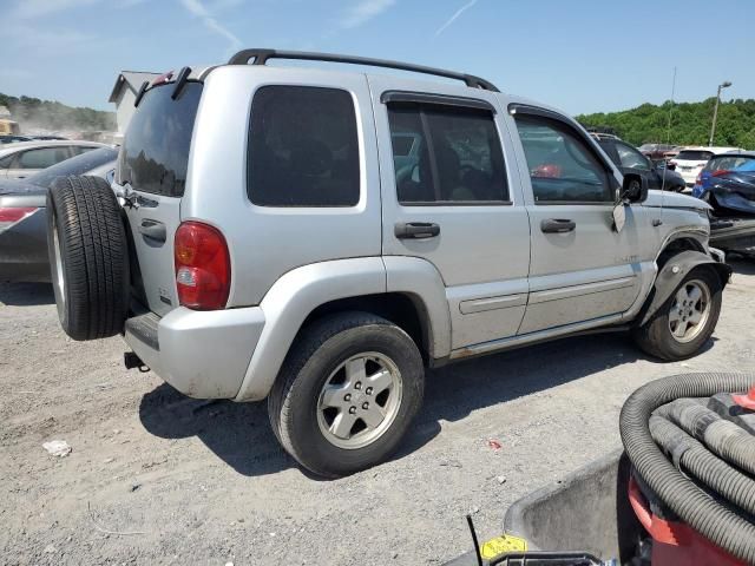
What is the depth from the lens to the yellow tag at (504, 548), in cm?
180.1
